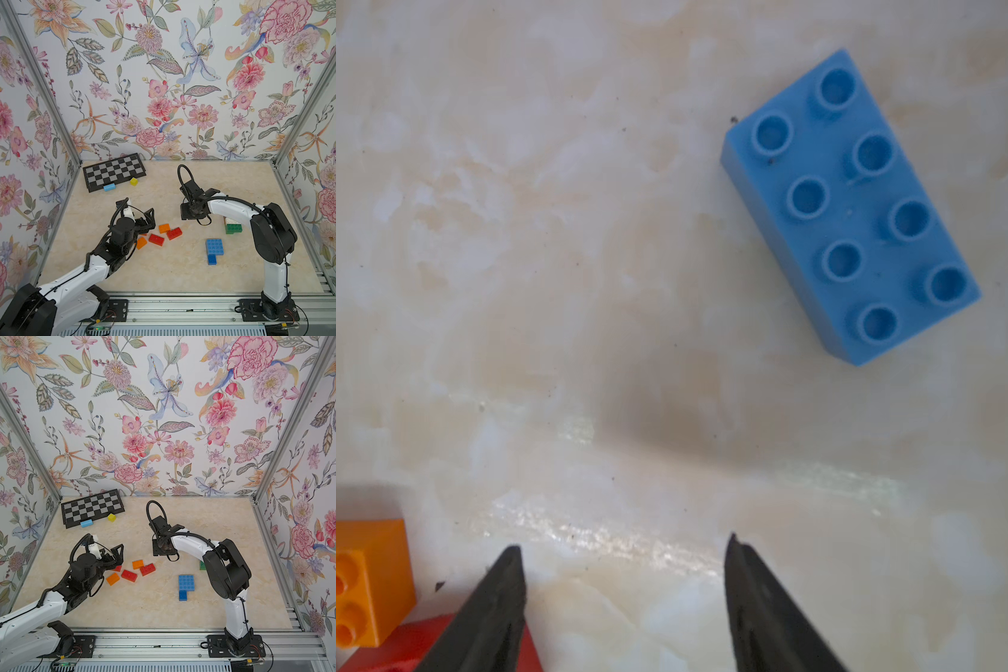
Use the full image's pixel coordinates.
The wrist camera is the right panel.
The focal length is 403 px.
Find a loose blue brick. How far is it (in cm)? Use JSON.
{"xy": [852, 206], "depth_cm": 9.8}
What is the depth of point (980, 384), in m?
0.115
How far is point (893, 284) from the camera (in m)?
0.098
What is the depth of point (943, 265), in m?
0.092
